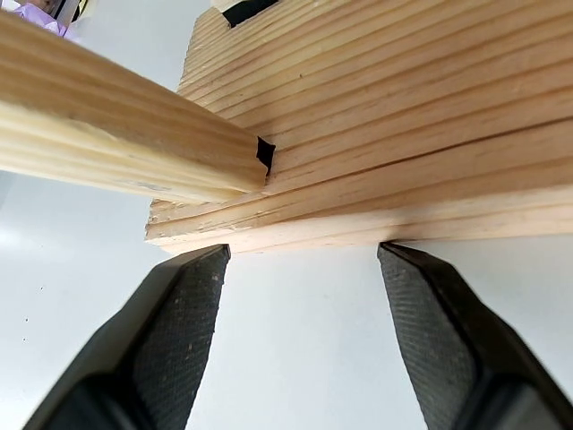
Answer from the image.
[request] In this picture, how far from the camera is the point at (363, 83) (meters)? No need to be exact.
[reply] 0.09 m
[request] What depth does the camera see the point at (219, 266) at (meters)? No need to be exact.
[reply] 0.09 m
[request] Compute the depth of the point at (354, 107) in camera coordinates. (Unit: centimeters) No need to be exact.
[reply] 9 cm
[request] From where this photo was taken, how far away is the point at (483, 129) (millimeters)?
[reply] 71 mm
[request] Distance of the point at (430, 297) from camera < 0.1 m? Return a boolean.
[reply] true
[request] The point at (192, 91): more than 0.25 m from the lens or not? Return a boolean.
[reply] false
